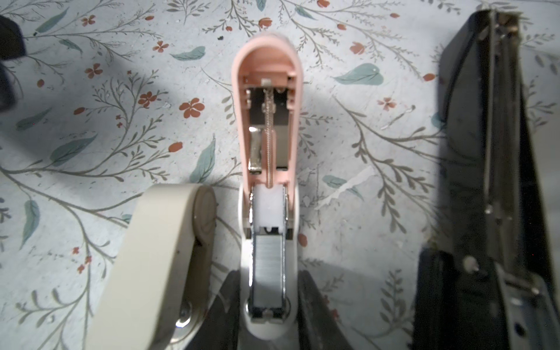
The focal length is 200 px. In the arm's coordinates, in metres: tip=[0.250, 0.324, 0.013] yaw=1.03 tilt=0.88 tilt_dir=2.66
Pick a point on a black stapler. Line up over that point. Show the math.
Black stapler: at (490, 151)
Where the gripper would land: (267, 282)
Offset right in the picture ≈ 0.102 m
Offset up in the picture ≈ 0.051 m
Picture right, in the arm's axes = (cos(yaw), sin(yaw)) = (cos(1.03), sin(1.03)) = (0.515, 0.857)
Picture up, in the arm's axes = (-sin(yaw), cos(yaw)) = (-0.857, 0.515)
Move = offset right · picture right + offset up · picture up = 0.102 · (0.515, 0.857) + 0.051 · (-0.857, 0.515) = (0.009, 0.114) m
Goal = tip + move = (0.250, 0.324) + (0.009, 0.114) = (0.259, 0.438) m
Distance to move = √(0.009² + 0.114²) = 0.114 m
Lined up before moving (within 0.02 m)? 0.114 ≥ 0.02, so no
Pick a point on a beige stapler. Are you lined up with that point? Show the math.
Beige stapler: at (169, 242)
Where the gripper would land: (267, 282)
Offset right in the picture ≈ -0.035 m
Offset up in the picture ≈ 0.015 m
Picture right, in the arm's axes = (cos(yaw), sin(yaw)) = (cos(1.03), sin(1.03)) = (0.515, 0.857)
Picture up, in the arm's axes = (-sin(yaw), cos(yaw)) = (-0.857, 0.515)
Move = offset right · picture right + offset up · picture up = -0.035 · (0.515, 0.857) + 0.015 · (-0.857, 0.515) = (-0.031, -0.022) m
Goal = tip + move = (0.250, 0.324) + (-0.031, -0.022) = (0.219, 0.302) m
Distance to move = √((-0.031)² + (-0.022)²) = 0.038 m
Lined up (within 0.02 m)? 0.038 ≥ 0.02, so no
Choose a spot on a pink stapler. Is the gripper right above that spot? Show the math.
Pink stapler: at (264, 58)
Where the gripper would land: (267, 282)
Offset right in the picture ≈ 0.003 m
Offset up in the picture ≈ 0.063 m
Picture right, in the arm's axes = (cos(yaw), sin(yaw)) = (cos(1.03), sin(1.03)) = (0.515, 0.857)
Picture up, in the arm's axes = (-sin(yaw), cos(yaw)) = (-0.857, 0.515)
Move = offset right · picture right + offset up · picture up = 0.003 · (0.515, 0.857) + 0.063 · (-0.857, 0.515) = (-0.052, 0.035) m
Goal = tip + move = (0.250, 0.324) + (-0.052, 0.035) = (0.198, 0.359) m
Distance to move = √((-0.052)² + 0.035²) = 0.063 m
Lined up (within 0.02 m)? 0.063 ≥ 0.02, so no
